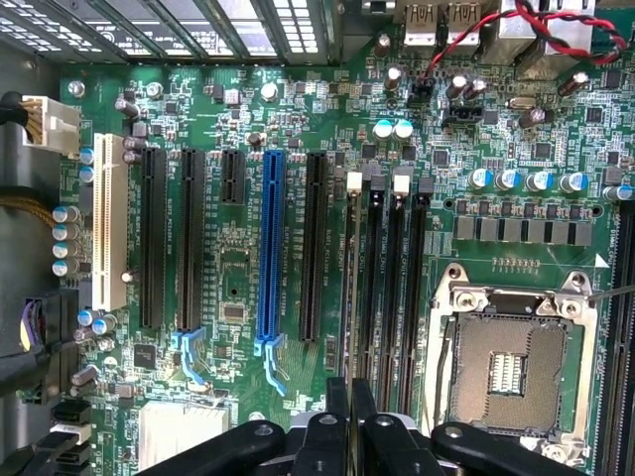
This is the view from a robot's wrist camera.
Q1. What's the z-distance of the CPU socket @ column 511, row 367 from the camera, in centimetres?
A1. Around 18.7 centimetres.

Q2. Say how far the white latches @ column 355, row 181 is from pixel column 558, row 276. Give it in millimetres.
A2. Around 106 millimetres.

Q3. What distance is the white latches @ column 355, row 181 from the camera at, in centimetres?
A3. Around 17.2 centimetres.

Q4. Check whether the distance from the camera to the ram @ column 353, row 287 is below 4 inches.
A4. Nope.

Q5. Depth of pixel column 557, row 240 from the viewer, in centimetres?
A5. Around 17.7 centimetres.

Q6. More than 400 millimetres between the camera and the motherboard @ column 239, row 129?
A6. Nope.

